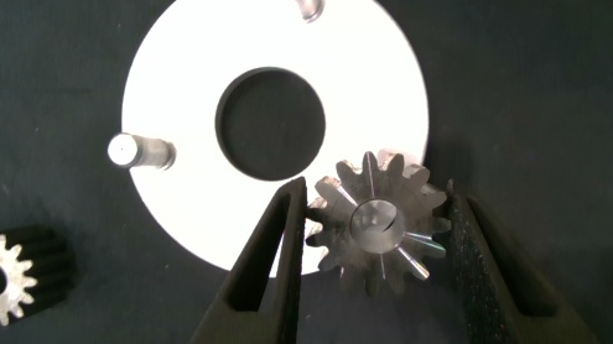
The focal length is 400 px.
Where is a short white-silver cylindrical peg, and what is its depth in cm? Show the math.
Pixel: (134, 150)
Edge pixels: (108, 147), (174, 158)
Size in the image = sqrt((174 - 108)**2 + (158 - 147)**2) = 67 px
Actual size ~ 2.8 cm
Depth = focal length * actual size / size in the image = 400 * 2.8 / 67 = 16.7 cm
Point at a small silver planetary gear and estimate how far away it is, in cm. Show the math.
Pixel: (13, 279)
Edge pixels: (3, 231), (14, 316)
Size in the image = sqrt((14 - 3)**2 + (316 - 231)**2) = 86 px
Actual size ~ 3.8 cm
Depth = focal length * actual size / size in the image = 400 * 3.8 / 86 = 17.7 cm
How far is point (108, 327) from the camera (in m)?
0.196
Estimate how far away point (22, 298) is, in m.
0.173
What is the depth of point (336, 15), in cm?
17.3
